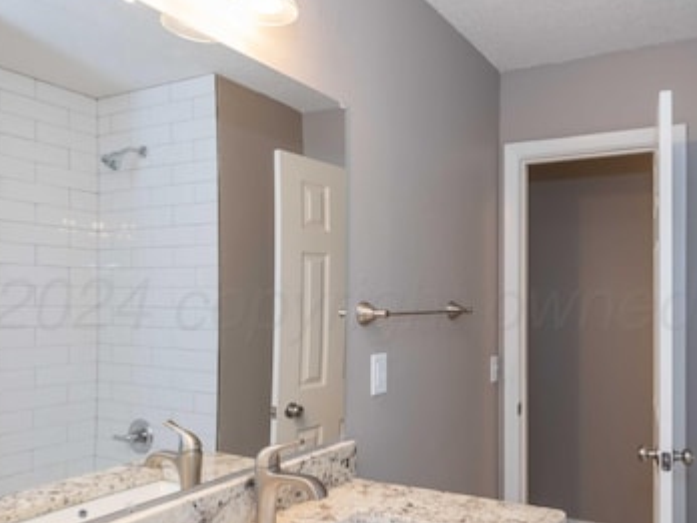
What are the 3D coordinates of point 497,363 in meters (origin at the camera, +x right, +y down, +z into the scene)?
(0.64, 0.44, 2.37)

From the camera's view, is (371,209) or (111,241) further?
(371,209)

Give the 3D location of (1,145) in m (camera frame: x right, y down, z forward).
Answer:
(-0.47, -0.15, 0.91)

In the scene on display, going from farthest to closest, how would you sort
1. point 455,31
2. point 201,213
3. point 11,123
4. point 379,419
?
point 455,31
point 379,419
point 201,213
point 11,123

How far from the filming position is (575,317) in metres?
3.14

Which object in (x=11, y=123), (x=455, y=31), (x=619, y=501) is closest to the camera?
(x=11, y=123)

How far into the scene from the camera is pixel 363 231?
163cm

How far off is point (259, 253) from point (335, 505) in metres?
0.57

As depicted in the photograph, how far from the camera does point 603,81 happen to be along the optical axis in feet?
7.33

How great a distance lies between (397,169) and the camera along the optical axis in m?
1.79

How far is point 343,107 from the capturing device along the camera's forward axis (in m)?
1.58

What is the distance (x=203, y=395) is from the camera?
1173mm

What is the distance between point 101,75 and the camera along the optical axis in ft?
3.40

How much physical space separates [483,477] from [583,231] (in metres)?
1.55

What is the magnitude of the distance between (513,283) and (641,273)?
98 centimetres

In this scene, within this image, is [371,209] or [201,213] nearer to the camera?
[201,213]

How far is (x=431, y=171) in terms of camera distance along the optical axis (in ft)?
6.46

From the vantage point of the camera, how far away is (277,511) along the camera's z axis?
3.97 feet

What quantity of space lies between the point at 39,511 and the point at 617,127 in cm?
217

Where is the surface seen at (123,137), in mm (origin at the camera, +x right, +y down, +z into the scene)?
(-358, -199, 1055)

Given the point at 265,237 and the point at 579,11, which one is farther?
the point at 579,11

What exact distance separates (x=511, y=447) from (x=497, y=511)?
4.14ft

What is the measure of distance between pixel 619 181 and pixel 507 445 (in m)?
1.62
